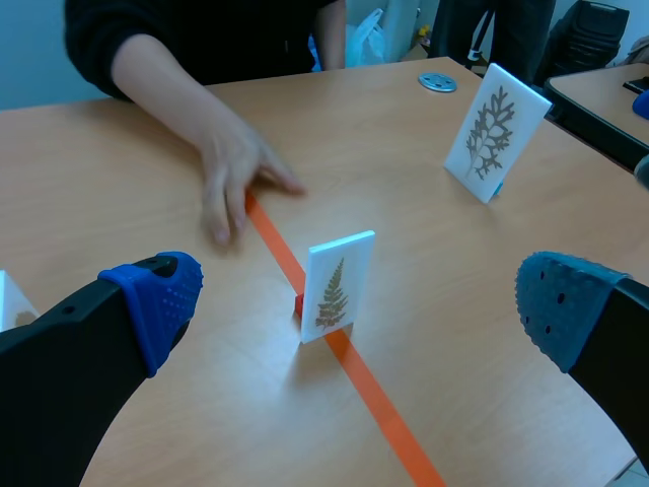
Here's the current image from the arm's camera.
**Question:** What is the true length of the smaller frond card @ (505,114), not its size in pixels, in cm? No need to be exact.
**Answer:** close to 14 centimeters

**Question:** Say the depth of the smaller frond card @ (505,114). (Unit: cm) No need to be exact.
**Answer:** It's about 46 centimeters away.

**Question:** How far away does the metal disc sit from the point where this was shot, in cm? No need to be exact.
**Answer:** It's roughly 73 centimeters from the lens.

